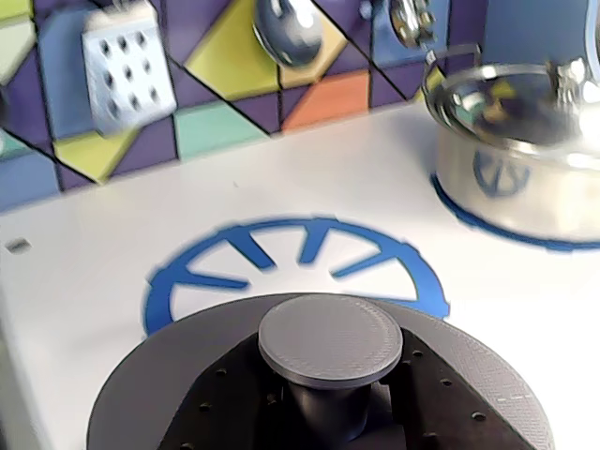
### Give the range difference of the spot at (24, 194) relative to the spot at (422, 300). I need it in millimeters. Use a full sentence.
The distance from the camera to the spot at (24, 194) exceeds that to the spot at (422, 300) by 65 mm.

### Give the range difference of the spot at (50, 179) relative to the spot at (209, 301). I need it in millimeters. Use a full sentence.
The distance from the camera to the spot at (50, 179) exceeds that to the spot at (209, 301) by 68 mm.

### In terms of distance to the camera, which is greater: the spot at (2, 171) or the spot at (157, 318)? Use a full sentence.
Between the spot at (2, 171) and the spot at (157, 318), the more distant from the lens is the spot at (2, 171).

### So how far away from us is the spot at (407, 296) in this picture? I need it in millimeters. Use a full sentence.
The depth of the spot at (407, 296) is 214 mm.

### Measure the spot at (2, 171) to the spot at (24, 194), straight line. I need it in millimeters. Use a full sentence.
The spot at (2, 171) and the spot at (24, 194) sit about 15 mm from each other.

